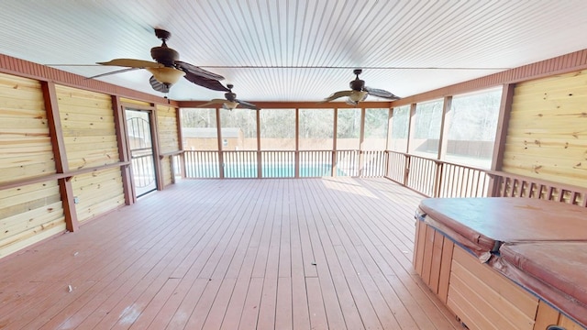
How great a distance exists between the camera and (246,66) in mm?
3076

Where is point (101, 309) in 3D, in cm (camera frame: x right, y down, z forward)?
(-168, 126, 180)

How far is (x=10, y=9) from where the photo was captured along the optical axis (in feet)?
5.23

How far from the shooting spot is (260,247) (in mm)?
2746

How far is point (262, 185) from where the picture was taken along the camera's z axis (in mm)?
5941

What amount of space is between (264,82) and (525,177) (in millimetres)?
4472

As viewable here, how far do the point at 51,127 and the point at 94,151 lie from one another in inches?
32.2

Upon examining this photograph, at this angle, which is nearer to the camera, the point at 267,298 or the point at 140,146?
the point at 267,298

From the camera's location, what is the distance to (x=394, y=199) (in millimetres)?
4719

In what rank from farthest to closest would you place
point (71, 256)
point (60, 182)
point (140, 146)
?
point (140, 146), point (60, 182), point (71, 256)

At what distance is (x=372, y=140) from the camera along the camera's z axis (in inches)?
275

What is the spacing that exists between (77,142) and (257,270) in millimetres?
3722

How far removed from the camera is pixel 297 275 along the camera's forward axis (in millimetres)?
2221

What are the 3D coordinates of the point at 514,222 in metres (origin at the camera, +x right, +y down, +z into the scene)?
(1.78, 0.46, 1.66)

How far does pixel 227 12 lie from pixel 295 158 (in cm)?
532

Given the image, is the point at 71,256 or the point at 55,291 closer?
the point at 55,291

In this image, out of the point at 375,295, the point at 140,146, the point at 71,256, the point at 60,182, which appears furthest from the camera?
the point at 140,146

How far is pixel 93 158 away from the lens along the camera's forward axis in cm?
371

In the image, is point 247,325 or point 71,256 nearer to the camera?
point 247,325

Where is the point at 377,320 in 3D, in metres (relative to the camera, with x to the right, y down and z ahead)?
(0.69, 1.28, 1.70)

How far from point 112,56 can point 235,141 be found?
4.89 m

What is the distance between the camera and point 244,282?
2.12 meters

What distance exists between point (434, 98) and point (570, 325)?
480 centimetres
